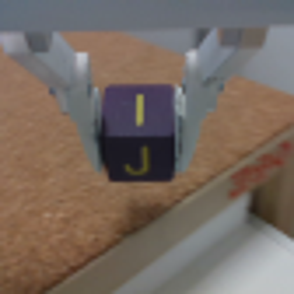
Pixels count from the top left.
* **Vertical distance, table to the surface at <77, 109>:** 0.090 metres
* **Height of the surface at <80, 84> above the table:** 0.104 metres
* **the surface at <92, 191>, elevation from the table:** 0.000 metres
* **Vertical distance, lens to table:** 0.170 metres
